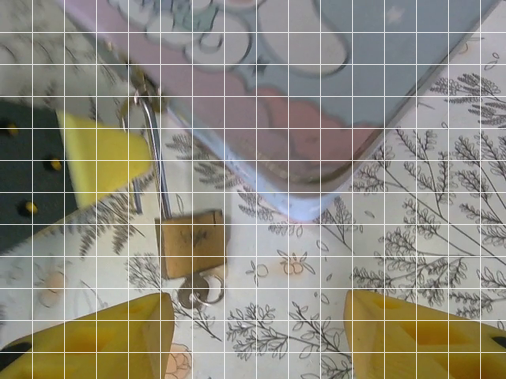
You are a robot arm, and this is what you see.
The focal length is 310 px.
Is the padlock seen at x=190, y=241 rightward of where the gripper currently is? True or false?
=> False
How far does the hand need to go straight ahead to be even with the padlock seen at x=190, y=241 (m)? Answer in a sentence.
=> The padlock seen at x=190, y=241 lies ahead of the gripper tips, along the gripper axis, by 0.041 meters.
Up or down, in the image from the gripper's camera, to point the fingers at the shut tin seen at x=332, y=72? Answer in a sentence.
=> For the fingers to point right at the shut tin seen at x=332, y=72, the wrist-cam view says move up.
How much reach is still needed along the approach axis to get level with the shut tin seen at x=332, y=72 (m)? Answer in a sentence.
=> The axial distance from the jaws to the shut tin seen at x=332, y=72 is 0.022 meters.
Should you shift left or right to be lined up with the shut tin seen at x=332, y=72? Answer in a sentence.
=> In the photo, the shut tin seen at x=332, y=72 is found to the right of the gripper.
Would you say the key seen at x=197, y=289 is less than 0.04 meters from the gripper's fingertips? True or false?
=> False
